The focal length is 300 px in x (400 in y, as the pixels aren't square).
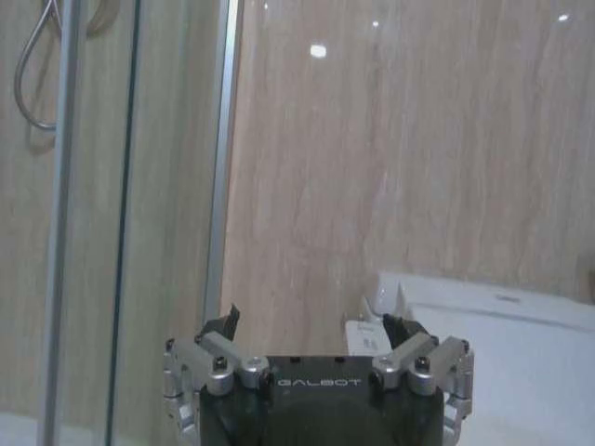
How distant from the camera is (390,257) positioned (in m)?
0.71

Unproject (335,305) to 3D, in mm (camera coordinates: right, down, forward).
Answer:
(81, 138, 728)

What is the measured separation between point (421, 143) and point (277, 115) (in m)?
0.32

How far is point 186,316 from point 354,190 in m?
0.41

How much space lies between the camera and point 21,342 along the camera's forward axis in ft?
2.42

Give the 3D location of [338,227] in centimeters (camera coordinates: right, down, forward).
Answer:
(8.5, -0.3, 68.5)

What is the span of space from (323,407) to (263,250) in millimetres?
576

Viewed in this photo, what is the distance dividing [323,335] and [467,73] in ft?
1.81

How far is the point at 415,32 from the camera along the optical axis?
0.66 meters

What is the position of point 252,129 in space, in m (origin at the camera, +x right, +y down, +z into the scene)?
(-0.110, -0.166, 0.672)

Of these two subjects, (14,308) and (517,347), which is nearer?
(517,347)

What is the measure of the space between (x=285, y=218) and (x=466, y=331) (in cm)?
38.4

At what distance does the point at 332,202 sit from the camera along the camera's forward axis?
67.4 centimetres

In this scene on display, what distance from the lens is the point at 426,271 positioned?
2.310ft

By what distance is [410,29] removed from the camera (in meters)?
0.66

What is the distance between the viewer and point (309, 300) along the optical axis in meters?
0.71

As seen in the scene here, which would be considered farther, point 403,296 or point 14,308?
point 14,308

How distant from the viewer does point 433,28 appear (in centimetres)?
65.8

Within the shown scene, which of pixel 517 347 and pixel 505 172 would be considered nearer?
pixel 517 347

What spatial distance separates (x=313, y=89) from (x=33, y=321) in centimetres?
79.7

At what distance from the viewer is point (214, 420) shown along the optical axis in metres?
0.11
